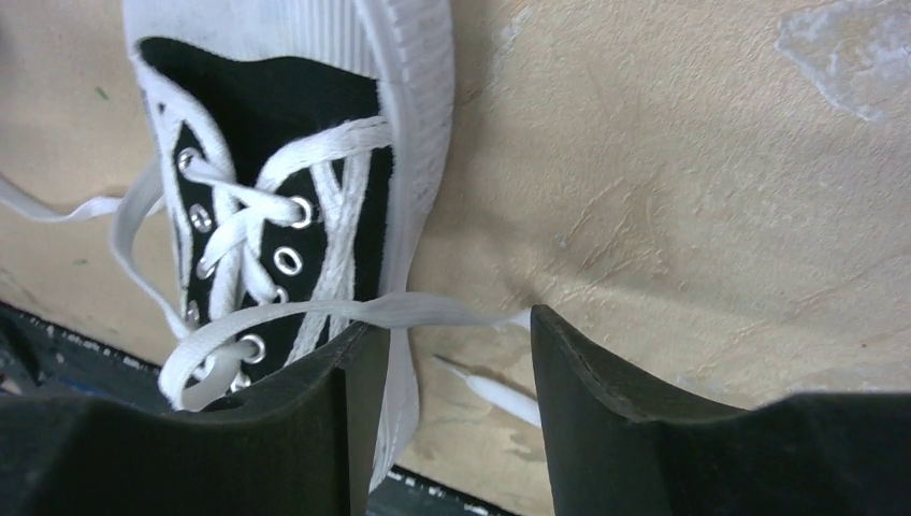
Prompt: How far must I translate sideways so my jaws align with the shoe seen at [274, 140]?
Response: left by 46 mm

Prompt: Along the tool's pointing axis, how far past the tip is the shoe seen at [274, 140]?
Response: around 15 mm

